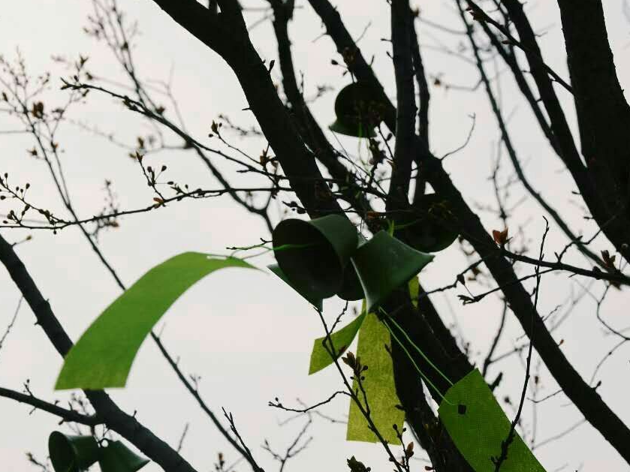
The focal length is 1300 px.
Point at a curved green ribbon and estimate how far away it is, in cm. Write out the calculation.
Pixel: (134, 322)
Opposite edges: (55, 387), (212, 255)
Apparent size = √((212 − 55)² + (387 − 255)²) = 205 px
Actual size ≈ 14.4 cm
Depth = focal length × actual size / apparent size = 1300 × 14.4 / 205 = 91.3 cm
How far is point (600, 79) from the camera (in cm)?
125.8
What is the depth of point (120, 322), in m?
0.907
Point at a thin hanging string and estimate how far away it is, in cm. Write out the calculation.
Pixel: (417, 366)
Opposite edges: (385, 326), (450, 404)
Apparent size = √((450 − 385)² + (404 − 326)²) = 102 px
Actual size ≈ 9.6 cm
Depth = focal length × actual size / apparent size = 1300 × 9.6 / 102 = 122.4 cm
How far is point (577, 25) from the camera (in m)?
1.261
